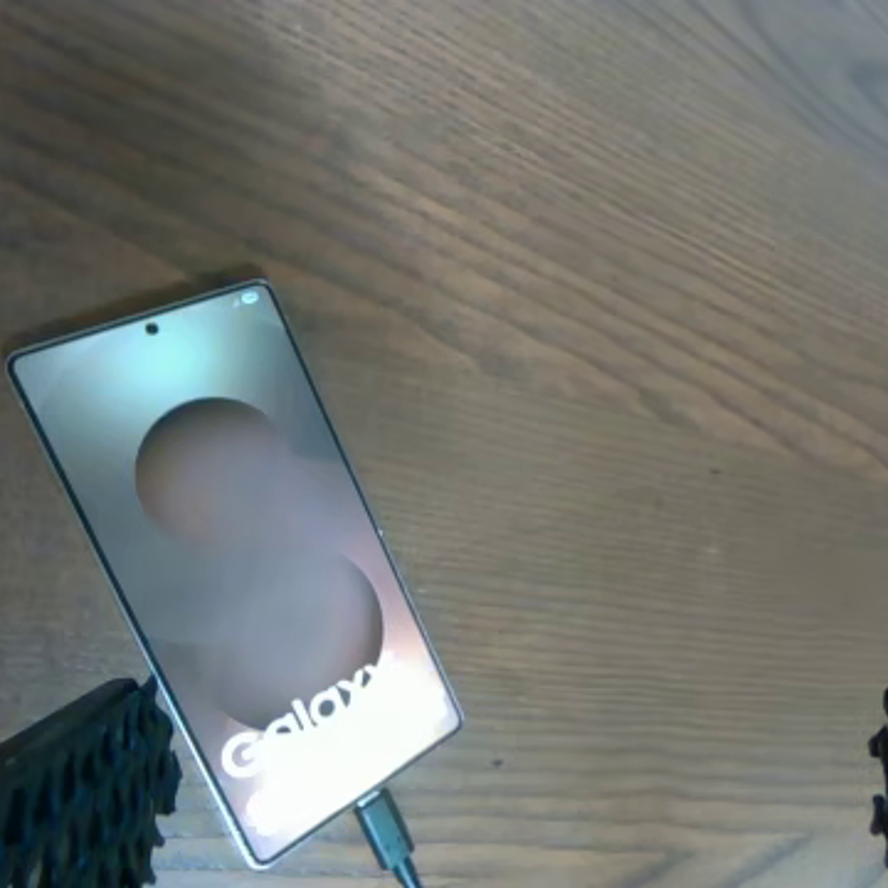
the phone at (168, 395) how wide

Roughly 3.0 inches

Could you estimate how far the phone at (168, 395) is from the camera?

Roughly 9.2 inches

